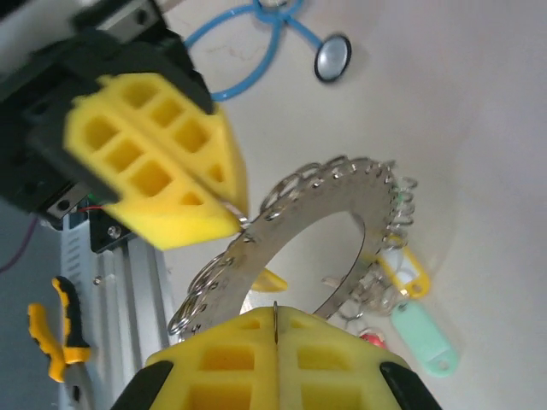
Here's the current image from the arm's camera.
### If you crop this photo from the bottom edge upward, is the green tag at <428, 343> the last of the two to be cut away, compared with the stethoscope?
No.

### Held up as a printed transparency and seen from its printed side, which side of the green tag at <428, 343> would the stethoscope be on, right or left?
Left.

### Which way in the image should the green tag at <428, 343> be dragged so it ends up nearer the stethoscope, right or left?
Left.

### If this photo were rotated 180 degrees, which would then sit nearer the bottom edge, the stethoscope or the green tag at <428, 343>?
The stethoscope.

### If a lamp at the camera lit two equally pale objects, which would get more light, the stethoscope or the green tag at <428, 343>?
The green tag.

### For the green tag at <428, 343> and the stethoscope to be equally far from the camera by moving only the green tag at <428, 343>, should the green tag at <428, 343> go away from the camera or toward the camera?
Away from the camera.

